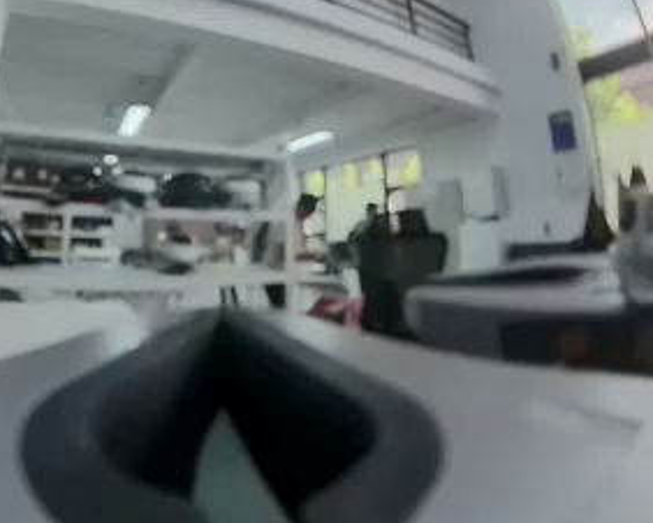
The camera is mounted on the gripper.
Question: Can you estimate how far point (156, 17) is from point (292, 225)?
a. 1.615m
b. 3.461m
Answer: a

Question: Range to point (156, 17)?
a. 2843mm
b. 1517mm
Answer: b

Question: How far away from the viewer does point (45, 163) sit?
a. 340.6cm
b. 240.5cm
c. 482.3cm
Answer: c

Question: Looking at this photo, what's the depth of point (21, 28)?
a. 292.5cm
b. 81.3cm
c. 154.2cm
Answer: c

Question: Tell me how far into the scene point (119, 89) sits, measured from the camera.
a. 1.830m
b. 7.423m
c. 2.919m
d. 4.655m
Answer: c

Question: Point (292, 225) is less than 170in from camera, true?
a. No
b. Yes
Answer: b

